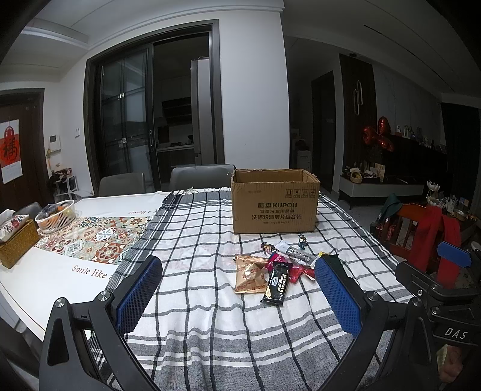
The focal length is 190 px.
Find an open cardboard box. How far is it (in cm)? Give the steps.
Pixel: (274, 204)
Opposite edges: (231, 201), (318, 200)
Apparent size = sqrt((318 - 231)**2 + (201 - 200)**2) = 87 px
Real size ~ 22.9 cm
Distance from the camera = focal length * real size / apparent size = 190 * 22.9 / 87 = 50.0 cm
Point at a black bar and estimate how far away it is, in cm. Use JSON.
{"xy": [277, 283], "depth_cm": 31.3}
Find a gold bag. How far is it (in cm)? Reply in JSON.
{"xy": [250, 274], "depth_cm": 32.5}
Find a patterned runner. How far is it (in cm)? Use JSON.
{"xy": [90, 238], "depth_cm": 49.3}
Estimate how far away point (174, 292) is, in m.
0.317
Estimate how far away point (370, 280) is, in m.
0.295
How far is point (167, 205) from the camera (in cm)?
74.5
